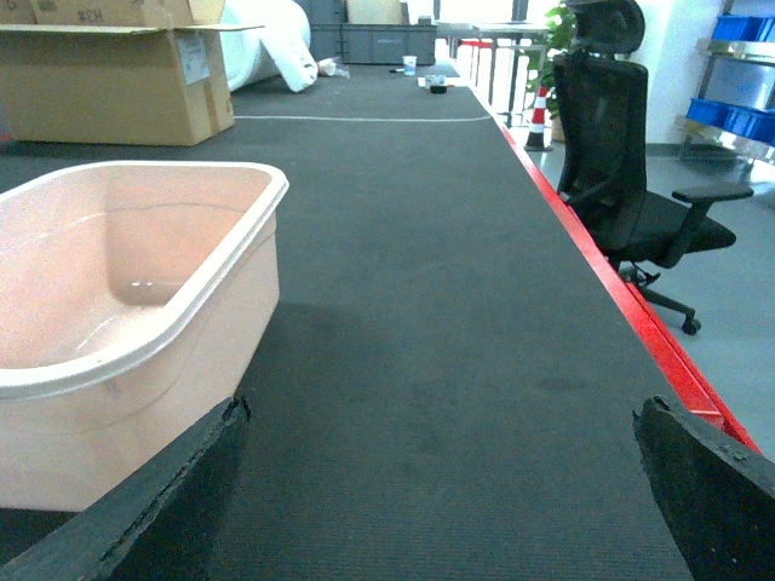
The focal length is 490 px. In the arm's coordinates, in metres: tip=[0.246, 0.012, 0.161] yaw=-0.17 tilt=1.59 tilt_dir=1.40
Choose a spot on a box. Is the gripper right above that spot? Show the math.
Box: at (147, 351)
Going straight down, the gripper lands: below the image
Gap right in the image ≈ -0.133 m
Gap up in the image ≈ 0.116 m
Image right, in the arm's axes = (cos(yaw), sin(yaw)) = (cos(-0.17), sin(-0.17)) = (0.986, -0.169)
Image up, in the arm's axes = (-sin(yaw), cos(yaw)) = (0.169, 0.986)
Move = gap right × image right + gap up × image up = -0.133 × (0.986, -0.169) + 0.116 × (0.169, 0.986) = (-0.112, 0.137) m
New position = tip + move = (0.246, 0.012) + (-0.112, 0.137) = (0.134, 0.149) m
Distance to move = √((-0.112)² + 0.137²) = 0.177 m
Lined up (within 0.02 m)? 0.177 ≥ 0.02, so no
